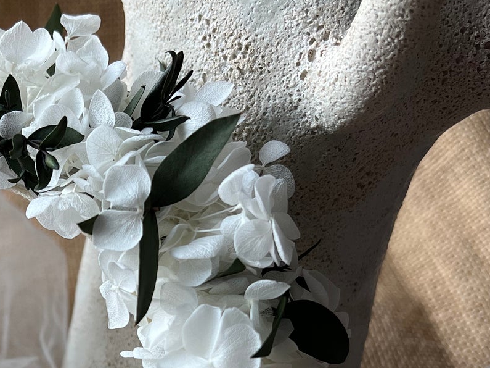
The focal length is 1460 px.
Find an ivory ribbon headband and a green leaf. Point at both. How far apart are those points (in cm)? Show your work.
Ivory ribbon headband: pixel (157, 280), depth ≈ 39.7 cm
Green leaf: pixel (147, 263), depth ≈ 38.3 cm
Difference in the image plane ≈ 0.5 cm
Depth difference = 39.7 - 38.3 = 1.4 cm
Straight-line distance = √(difference in the image plane² + depth difference²) = √(0.5² + 1.4²) = 1.5 cm
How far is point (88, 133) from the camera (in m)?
0.40
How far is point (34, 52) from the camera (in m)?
0.42
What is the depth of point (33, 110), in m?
0.41
